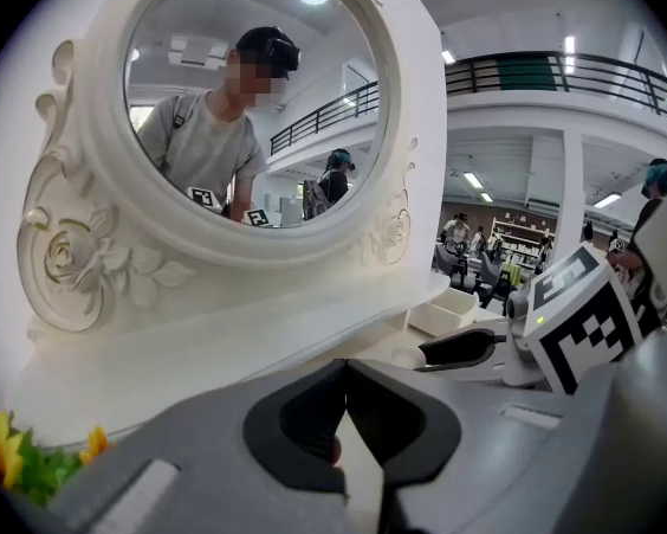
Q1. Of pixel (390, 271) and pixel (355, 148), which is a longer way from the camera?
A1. pixel (355, 148)

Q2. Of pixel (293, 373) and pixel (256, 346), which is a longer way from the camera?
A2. pixel (256, 346)

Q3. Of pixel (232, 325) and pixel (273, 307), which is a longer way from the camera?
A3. pixel (273, 307)

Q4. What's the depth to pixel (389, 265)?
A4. 16.3 inches

